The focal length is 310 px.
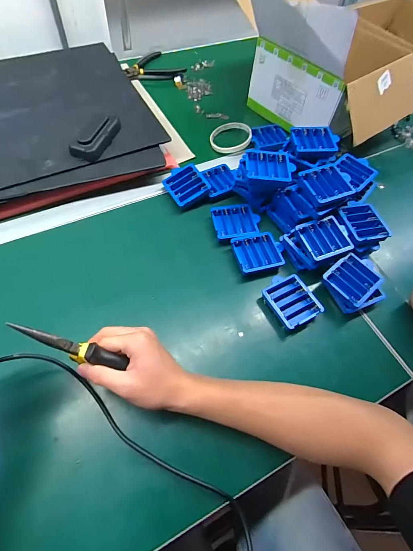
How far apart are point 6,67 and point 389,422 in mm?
870

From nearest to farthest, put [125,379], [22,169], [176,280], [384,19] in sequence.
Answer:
[125,379]
[176,280]
[22,169]
[384,19]

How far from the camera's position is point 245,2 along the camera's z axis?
0.562 m

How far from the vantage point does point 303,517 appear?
0.447 metres

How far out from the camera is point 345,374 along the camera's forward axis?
0.399 m

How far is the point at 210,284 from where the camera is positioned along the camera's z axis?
0.454 m

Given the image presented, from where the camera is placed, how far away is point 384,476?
29.1 centimetres

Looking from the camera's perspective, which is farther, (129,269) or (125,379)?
(129,269)

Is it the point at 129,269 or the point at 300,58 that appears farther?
the point at 300,58

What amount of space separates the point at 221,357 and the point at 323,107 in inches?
19.00

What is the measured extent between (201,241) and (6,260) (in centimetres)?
27.1

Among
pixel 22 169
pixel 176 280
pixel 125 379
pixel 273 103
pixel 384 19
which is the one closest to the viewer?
pixel 125 379

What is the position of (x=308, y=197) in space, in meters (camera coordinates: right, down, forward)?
(0.155, -0.119, 0.468)

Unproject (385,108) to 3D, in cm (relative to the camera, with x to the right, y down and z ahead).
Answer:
(32.4, -30.2, 55.7)

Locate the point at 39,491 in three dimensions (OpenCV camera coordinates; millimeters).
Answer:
(-180, 232, 330)

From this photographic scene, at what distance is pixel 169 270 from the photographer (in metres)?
0.455

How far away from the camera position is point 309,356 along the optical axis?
40.7cm

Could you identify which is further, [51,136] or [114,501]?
[51,136]

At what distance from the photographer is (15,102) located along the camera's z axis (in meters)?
0.573

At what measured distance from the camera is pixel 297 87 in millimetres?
578

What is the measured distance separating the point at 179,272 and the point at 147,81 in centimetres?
53.0

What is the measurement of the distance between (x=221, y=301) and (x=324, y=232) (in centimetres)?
19.0

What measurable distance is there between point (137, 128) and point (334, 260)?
0.409 m
